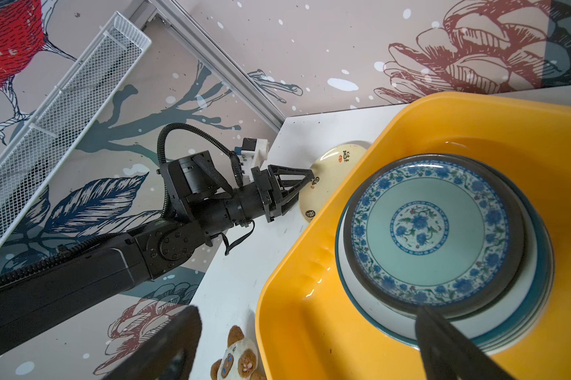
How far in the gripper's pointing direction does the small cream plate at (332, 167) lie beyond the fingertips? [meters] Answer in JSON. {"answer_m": 0.319}
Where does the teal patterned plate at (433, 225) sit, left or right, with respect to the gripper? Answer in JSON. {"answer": "right"}
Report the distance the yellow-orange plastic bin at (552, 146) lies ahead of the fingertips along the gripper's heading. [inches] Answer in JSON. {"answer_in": 4.8}
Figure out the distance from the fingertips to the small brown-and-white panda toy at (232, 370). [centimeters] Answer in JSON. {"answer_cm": 30.7}
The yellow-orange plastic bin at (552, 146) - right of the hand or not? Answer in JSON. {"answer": true}
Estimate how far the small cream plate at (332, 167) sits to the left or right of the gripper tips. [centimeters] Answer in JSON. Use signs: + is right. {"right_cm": 4.8}
